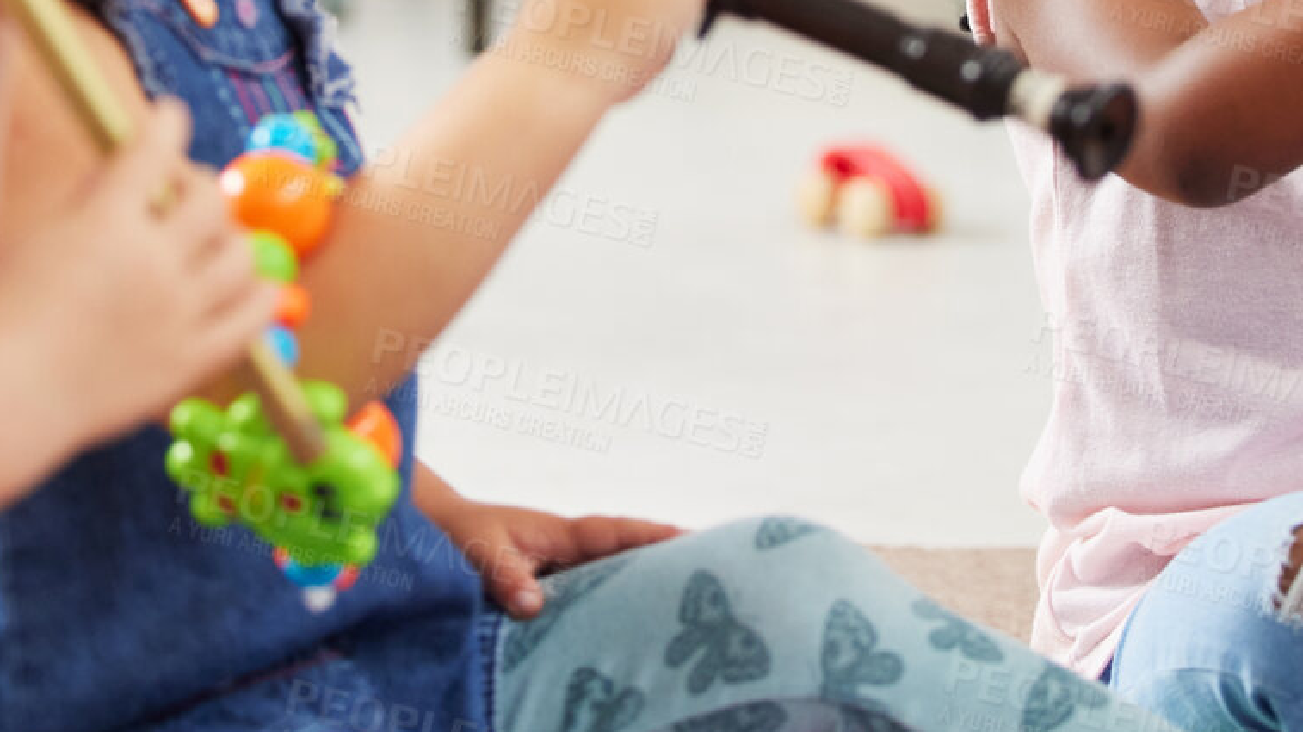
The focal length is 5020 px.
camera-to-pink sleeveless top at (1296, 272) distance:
5.5 feet
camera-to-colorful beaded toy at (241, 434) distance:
4.3 feet
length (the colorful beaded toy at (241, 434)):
0.4 feet
